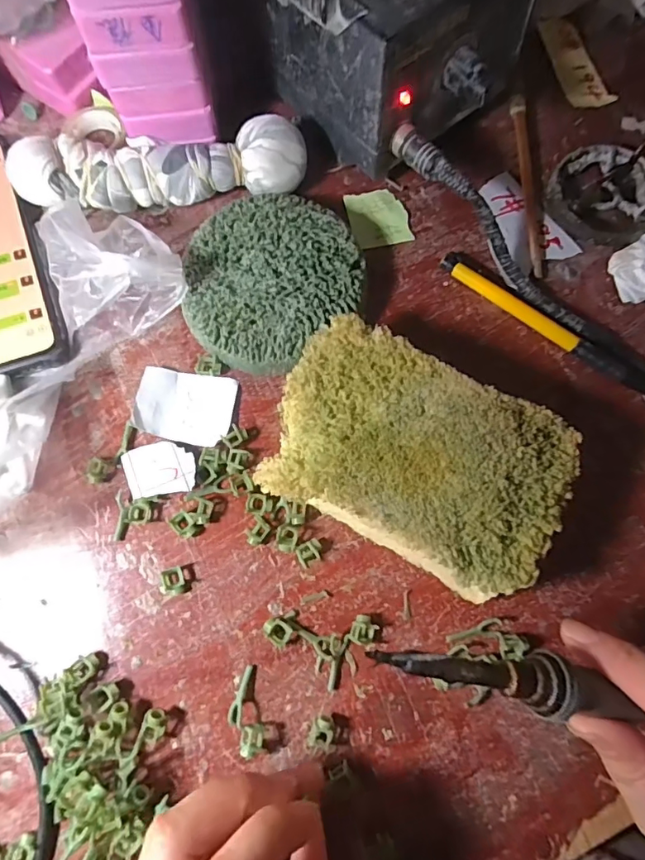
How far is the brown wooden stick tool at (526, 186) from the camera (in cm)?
30.2
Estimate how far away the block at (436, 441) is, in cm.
24.1
